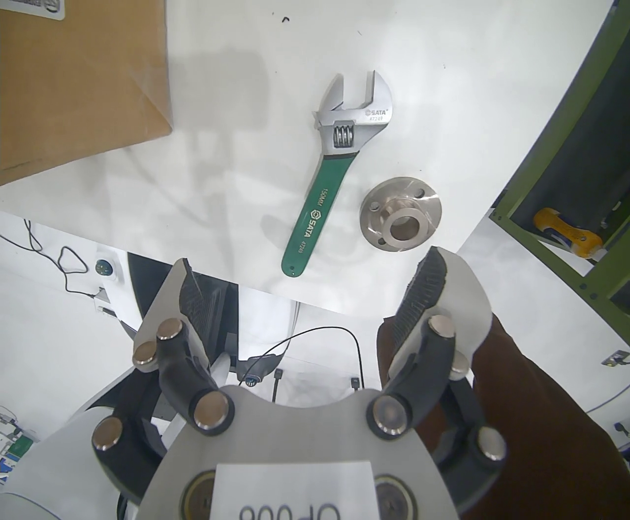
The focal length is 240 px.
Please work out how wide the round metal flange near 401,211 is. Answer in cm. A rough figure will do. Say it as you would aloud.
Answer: Six centimetres.
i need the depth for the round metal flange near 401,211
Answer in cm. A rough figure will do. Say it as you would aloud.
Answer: Fifteen centimetres.
